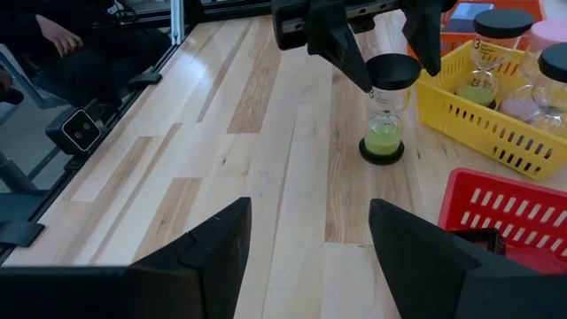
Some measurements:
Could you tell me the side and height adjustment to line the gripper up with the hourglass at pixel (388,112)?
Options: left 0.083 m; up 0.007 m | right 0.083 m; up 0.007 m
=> right 0.083 m; up 0.007 m
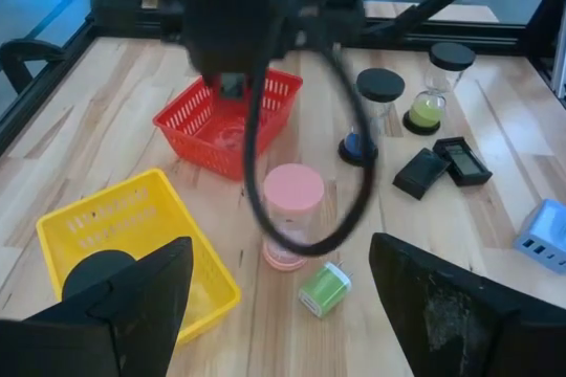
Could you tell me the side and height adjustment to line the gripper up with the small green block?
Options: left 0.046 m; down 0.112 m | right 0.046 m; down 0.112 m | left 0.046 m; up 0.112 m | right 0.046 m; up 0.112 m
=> right 0.046 m; down 0.112 m
